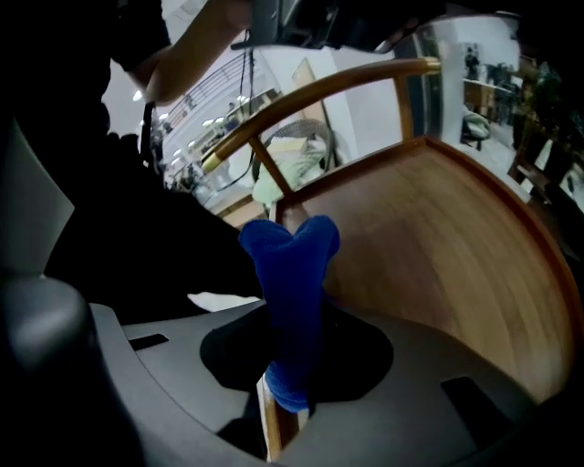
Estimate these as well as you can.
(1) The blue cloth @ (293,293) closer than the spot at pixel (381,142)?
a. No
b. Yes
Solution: b. Yes
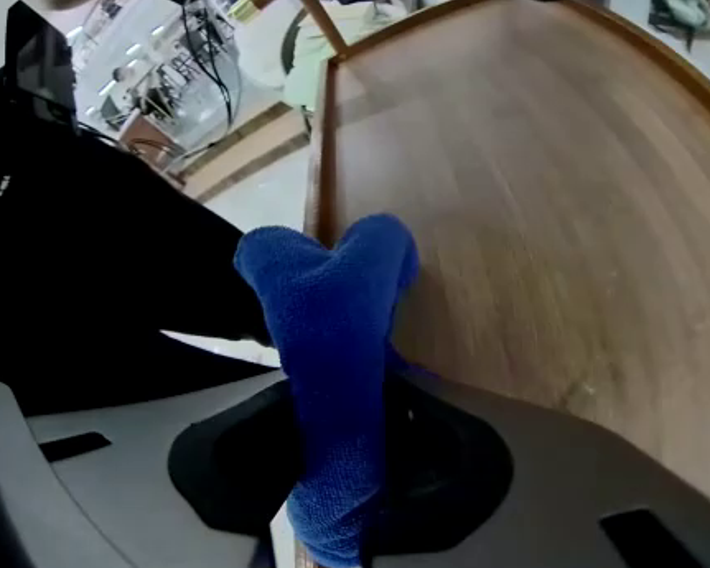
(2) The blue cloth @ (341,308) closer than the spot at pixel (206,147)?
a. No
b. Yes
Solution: b. Yes
